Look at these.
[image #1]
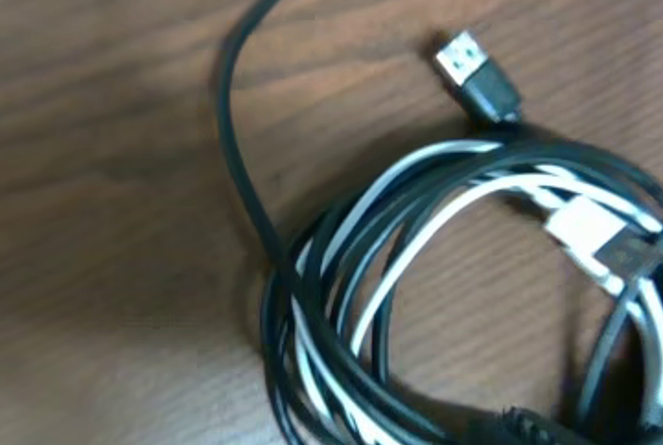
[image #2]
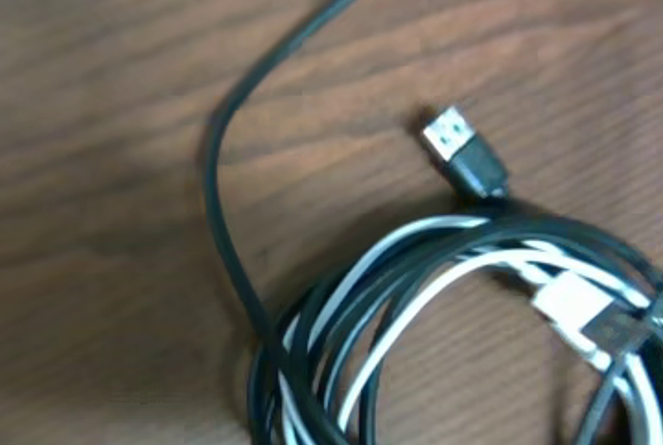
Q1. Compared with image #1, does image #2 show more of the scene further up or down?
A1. Up.

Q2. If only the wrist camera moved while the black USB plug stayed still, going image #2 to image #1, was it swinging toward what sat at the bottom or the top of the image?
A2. The bottom.

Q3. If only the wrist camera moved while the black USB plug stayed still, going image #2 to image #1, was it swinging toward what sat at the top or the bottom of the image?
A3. The bottom.

